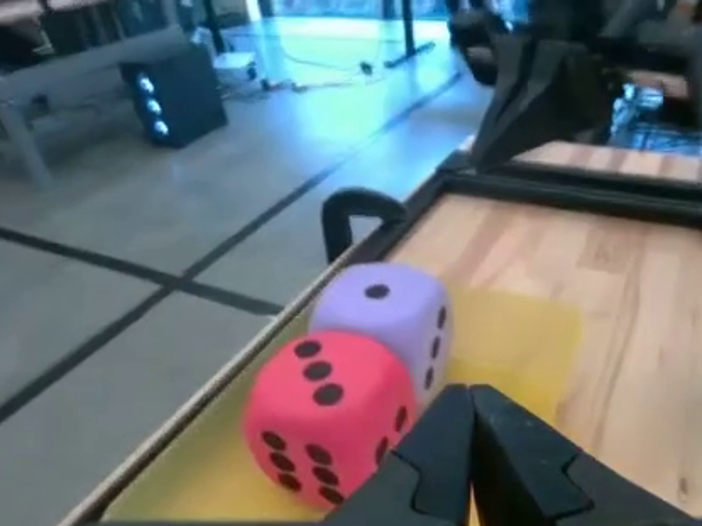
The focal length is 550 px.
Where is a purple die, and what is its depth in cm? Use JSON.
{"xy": [383, 301], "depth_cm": 36.5}
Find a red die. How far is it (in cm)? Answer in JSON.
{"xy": [330, 406], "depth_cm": 29.1}
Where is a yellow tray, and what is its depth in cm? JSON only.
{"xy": [203, 482], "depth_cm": 35.7}
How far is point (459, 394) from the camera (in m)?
0.099
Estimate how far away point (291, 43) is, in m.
5.031
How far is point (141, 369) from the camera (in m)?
1.756
